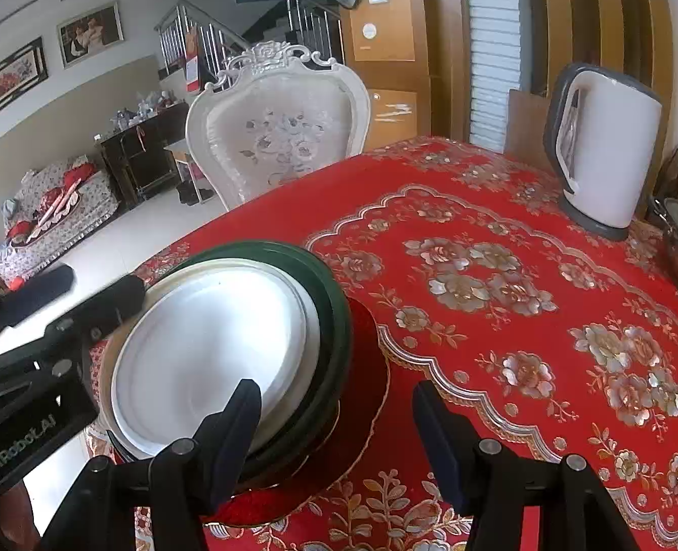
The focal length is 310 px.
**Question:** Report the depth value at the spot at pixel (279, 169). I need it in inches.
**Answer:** 31.7 inches

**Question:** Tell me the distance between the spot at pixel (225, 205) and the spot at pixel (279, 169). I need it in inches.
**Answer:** 6.9 inches

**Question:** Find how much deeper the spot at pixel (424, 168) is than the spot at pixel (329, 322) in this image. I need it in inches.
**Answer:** 13.9 inches

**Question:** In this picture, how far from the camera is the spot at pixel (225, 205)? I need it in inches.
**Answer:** 31.8 inches

